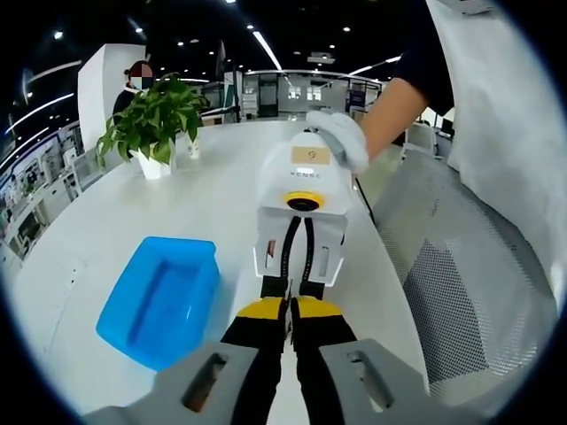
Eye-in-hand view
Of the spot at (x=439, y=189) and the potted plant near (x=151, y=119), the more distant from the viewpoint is the potted plant near (x=151, y=119).
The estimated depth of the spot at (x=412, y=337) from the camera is 0.150 metres.
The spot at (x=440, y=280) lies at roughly 0.181 metres from the camera.
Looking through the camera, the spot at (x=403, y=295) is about 0.203 metres away.
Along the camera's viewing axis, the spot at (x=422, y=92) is 0.187 metres out.
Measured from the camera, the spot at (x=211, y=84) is 4.404 metres away.
